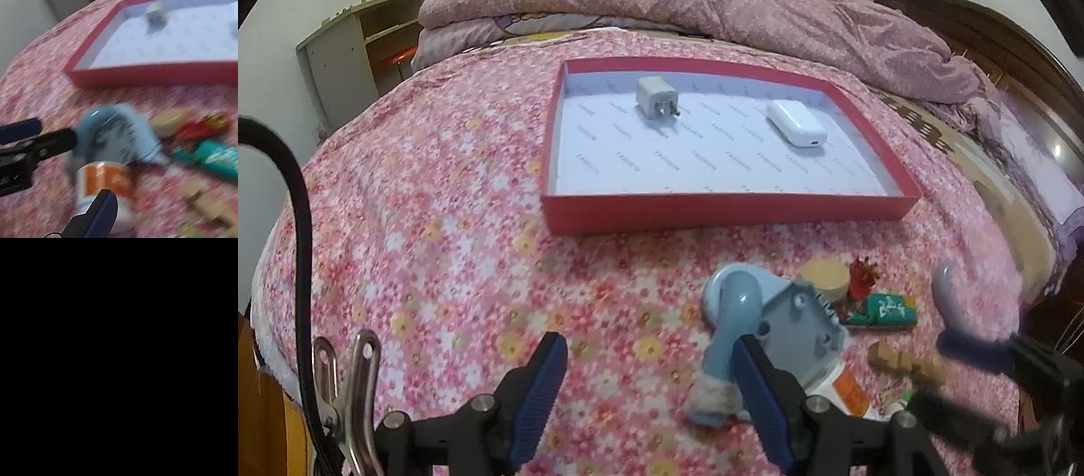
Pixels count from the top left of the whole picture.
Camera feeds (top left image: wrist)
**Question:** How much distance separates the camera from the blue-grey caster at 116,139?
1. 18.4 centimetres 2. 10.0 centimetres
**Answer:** 1

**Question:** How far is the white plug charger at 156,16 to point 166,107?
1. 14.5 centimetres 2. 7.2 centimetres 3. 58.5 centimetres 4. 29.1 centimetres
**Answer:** 1

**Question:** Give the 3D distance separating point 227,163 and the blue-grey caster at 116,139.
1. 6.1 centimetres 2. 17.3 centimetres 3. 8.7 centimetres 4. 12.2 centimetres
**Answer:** 3

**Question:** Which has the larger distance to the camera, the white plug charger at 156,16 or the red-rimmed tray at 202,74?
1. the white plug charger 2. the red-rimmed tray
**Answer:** 1

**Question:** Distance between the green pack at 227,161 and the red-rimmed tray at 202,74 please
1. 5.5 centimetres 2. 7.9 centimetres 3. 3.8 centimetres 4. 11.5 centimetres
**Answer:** 2

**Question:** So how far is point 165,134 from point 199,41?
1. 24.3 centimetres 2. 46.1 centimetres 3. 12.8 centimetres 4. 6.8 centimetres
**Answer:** 3

